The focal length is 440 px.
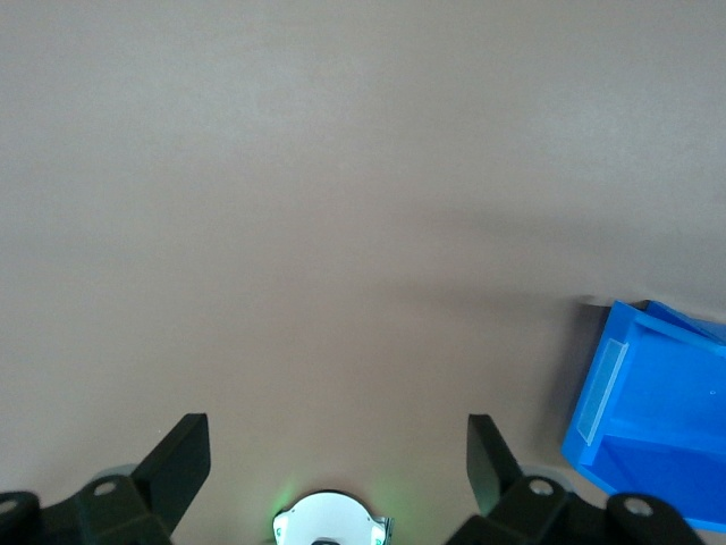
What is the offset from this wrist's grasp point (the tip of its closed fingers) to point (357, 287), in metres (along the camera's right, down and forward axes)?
(-0.001, -0.048, 0.447)

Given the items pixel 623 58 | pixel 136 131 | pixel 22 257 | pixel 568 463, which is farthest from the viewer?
pixel 568 463

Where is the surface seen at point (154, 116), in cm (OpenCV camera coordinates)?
(-27.1, -20.6, 56.0)

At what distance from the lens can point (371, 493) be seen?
0.700 m

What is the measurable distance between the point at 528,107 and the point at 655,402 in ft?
1.521

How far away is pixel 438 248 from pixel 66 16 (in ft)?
1.783

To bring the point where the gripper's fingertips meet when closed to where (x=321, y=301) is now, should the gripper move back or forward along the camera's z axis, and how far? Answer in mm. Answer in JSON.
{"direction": "forward", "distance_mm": 455}

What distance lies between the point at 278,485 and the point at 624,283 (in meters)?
0.601

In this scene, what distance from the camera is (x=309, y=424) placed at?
67.2cm

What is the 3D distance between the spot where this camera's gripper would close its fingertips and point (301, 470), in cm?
59.1

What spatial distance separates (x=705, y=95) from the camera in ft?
1.742

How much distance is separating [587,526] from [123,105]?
646 mm

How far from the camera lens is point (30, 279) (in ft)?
2.061

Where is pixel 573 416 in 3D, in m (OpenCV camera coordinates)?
(0.303, 0.203, 0.640)

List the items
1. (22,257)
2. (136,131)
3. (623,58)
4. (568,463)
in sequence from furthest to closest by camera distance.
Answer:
1. (568,463)
2. (22,257)
3. (136,131)
4. (623,58)

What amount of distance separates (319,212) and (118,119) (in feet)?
0.932

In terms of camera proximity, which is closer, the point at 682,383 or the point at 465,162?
the point at 465,162

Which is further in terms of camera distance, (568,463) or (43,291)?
(568,463)

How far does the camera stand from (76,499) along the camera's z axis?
4.01 inches

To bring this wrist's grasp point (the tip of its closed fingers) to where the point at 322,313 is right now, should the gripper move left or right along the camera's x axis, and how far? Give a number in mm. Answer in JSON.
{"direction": "left", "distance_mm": 51}

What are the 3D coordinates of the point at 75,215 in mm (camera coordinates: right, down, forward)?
(-400, -85, 600)

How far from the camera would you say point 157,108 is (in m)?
0.557

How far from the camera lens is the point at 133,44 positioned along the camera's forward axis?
21.18 inches

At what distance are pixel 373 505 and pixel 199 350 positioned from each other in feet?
1.223

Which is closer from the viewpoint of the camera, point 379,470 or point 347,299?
point 347,299

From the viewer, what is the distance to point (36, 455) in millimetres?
708

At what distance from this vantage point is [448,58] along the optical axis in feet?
1.737
